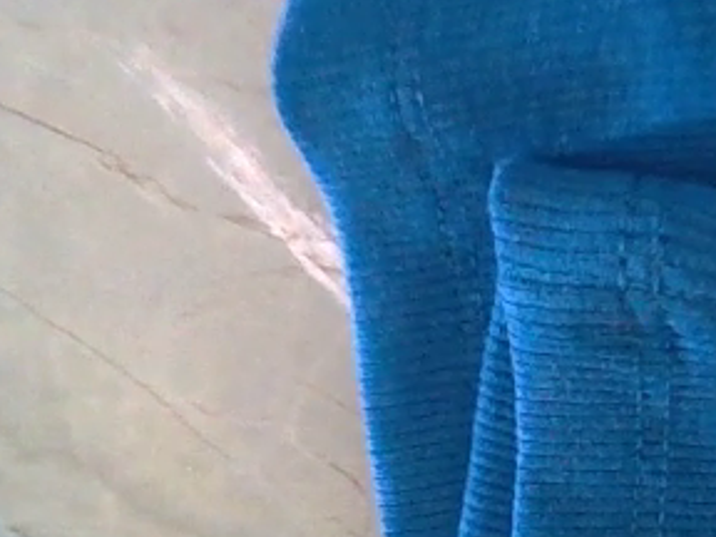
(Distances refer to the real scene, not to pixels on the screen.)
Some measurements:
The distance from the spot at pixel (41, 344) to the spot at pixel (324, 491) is 4.4 cm.
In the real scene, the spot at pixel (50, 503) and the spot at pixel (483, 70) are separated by 8.7 cm, point to point.
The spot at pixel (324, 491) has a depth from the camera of 12.6 cm.
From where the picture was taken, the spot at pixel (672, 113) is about 9.8 cm away.
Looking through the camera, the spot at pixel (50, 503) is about 14.2 cm away.
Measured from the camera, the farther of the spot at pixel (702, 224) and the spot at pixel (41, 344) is the spot at pixel (41, 344).
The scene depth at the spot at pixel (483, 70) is 10.3 cm.
